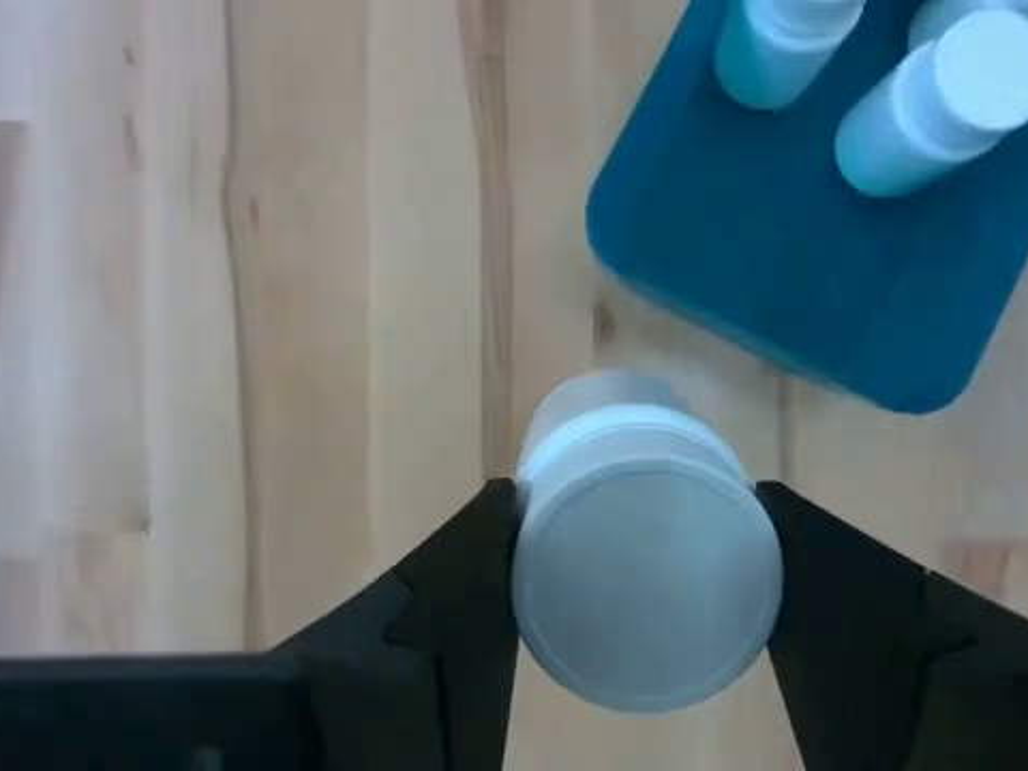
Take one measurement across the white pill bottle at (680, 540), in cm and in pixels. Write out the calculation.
Actual size ≈ 3.3 cm
Endpoints: (519, 540), (778, 540)
Size in pixels = 778 − 519 = 259 px
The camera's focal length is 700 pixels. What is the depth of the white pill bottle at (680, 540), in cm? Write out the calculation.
Distance = focal length × actual size ÷ size in pixels = 700 × 3.3 ÷ 259 = 8.9 cm
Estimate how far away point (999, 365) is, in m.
0.280
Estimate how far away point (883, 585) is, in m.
0.071
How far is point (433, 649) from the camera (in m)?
0.060
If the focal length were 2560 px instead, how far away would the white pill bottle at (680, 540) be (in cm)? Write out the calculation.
Distance = focal length × actual size ÷ size in pixels = 2560 × 3.3 ÷ 259 = 32.6 cm
